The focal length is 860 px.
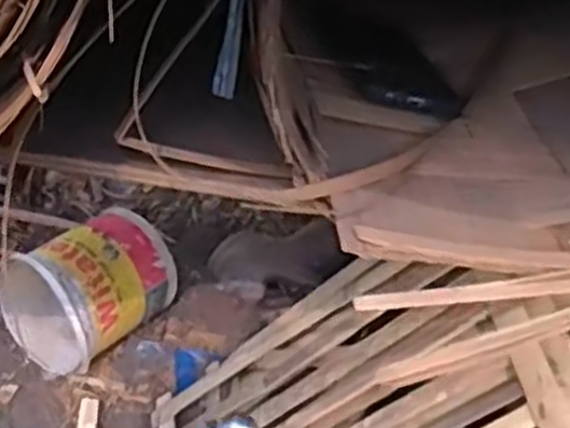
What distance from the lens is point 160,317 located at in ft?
4.275

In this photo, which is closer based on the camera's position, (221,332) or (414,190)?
(414,190)

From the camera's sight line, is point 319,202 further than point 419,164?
No

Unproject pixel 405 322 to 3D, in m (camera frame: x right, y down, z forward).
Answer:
(0.126, 0.115, 0.946)

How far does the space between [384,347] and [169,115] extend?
1.424ft

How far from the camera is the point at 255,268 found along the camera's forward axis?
1.313 metres

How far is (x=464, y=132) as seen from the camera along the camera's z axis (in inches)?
24.98

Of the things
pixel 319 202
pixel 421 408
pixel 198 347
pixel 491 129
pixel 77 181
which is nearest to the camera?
pixel 319 202

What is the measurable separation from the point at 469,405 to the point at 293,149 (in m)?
0.414

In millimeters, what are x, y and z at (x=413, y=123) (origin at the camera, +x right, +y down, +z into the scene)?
(89, -64, 624)

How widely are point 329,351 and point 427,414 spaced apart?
0.169 meters

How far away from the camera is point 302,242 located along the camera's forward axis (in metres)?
1.307

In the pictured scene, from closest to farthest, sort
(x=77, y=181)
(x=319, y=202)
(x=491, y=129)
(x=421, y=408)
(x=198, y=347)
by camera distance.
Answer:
(x=319, y=202)
(x=491, y=129)
(x=421, y=408)
(x=198, y=347)
(x=77, y=181)

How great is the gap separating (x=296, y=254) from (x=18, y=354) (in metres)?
0.432

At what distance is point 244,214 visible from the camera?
4.912 ft

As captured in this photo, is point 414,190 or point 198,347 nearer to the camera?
point 414,190

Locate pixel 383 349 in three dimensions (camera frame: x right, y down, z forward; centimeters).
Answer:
(10.3, 14.5, 95.0)

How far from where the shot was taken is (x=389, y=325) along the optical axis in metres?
0.957

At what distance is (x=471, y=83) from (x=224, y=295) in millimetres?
706

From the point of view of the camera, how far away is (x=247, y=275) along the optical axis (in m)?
1.313

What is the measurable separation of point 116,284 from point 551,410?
23.11 inches

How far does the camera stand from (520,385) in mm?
791

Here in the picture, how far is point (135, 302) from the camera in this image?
3.814 ft
